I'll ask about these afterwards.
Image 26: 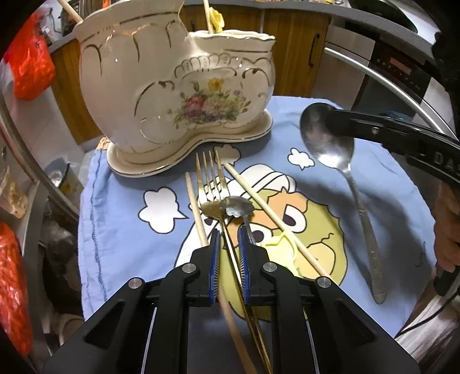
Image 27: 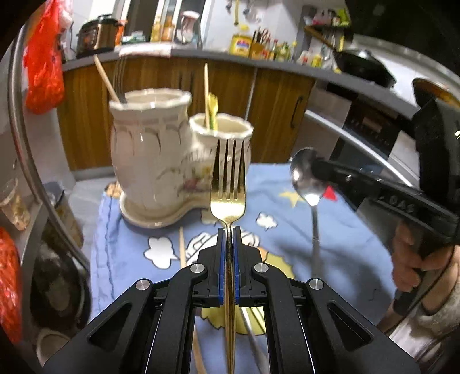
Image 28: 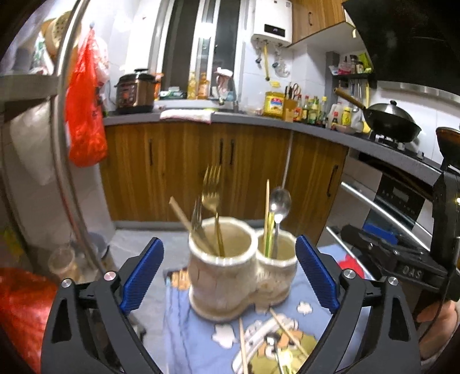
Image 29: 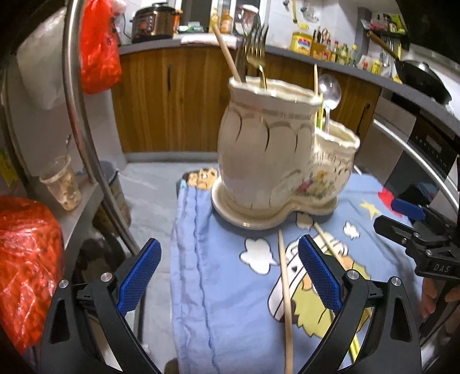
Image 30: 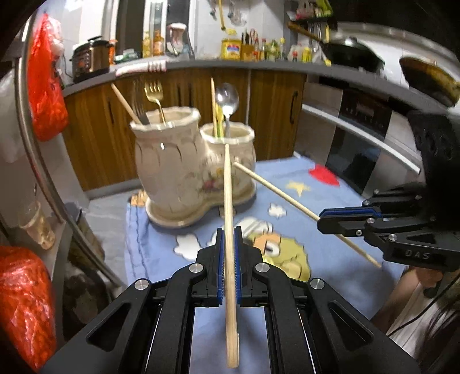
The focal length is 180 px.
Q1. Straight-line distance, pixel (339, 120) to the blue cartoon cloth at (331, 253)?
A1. 46.4 cm

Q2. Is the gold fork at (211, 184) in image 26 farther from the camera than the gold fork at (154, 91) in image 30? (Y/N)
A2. N

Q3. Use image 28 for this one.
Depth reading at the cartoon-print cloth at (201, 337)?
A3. 20.0 cm

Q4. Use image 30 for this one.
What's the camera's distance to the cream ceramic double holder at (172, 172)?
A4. 18.5 cm

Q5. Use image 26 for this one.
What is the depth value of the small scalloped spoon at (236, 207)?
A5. 14.0 cm

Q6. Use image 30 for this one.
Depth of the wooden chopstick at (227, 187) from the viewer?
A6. 15.6 cm

